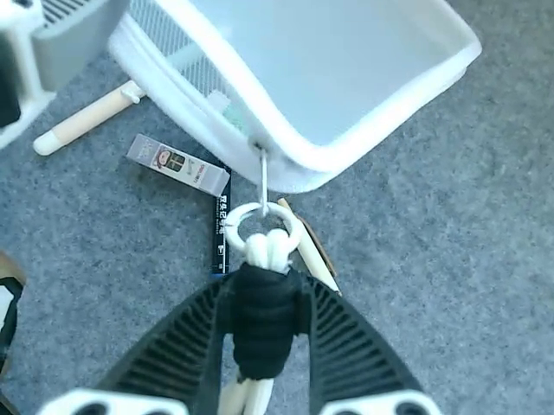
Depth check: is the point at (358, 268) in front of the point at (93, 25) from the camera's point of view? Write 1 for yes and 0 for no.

0

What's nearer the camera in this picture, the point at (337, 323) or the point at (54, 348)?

I'd say the point at (337, 323).

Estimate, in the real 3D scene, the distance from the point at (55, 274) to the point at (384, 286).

roughly 0.199m

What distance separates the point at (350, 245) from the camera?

Roughly 0.247m from the viewpoint.

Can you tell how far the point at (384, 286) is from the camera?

Roughly 0.244m.

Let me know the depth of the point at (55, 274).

Roughly 0.232m.

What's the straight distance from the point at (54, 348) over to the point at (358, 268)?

They're about 0.186m apart.

